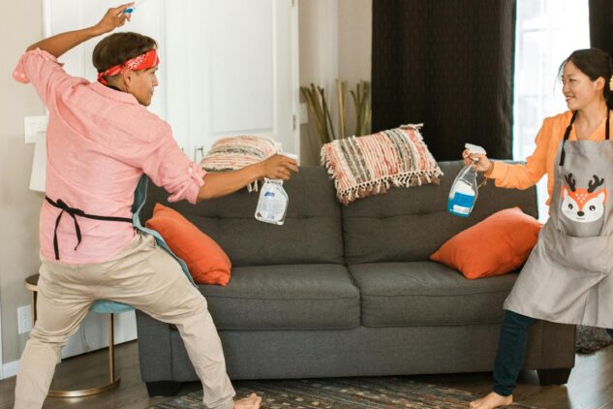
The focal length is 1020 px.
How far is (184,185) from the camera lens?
10.8ft

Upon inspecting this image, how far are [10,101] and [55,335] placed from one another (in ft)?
4.30

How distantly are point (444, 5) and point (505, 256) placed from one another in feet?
5.92

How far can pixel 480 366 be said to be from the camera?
4.13 metres

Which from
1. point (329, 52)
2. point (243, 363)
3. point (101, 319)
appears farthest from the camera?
point (329, 52)

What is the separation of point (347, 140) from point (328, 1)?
5.11 feet

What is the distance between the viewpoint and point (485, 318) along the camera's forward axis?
13.3ft

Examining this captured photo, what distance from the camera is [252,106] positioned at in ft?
18.2

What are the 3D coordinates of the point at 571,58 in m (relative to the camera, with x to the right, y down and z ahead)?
(0.93, -0.51, 3.56)

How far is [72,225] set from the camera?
3.29 metres

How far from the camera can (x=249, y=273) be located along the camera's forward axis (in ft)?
13.9

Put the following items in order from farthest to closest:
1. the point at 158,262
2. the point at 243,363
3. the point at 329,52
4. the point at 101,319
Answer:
the point at 329,52 → the point at 101,319 → the point at 243,363 → the point at 158,262

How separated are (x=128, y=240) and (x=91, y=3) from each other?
1733mm

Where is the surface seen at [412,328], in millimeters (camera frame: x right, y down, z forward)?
(423, 495, 4079)

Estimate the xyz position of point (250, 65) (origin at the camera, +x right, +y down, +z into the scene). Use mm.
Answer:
(-304, -752, 5516)

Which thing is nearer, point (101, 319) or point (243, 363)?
point (243, 363)

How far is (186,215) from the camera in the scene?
450 cm

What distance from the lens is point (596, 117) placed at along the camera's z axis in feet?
11.8

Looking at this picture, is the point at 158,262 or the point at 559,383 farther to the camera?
the point at 559,383

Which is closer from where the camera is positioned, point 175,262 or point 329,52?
point 175,262

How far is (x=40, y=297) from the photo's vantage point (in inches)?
137

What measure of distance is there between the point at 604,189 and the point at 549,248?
11.8 inches

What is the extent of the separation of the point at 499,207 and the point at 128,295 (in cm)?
195
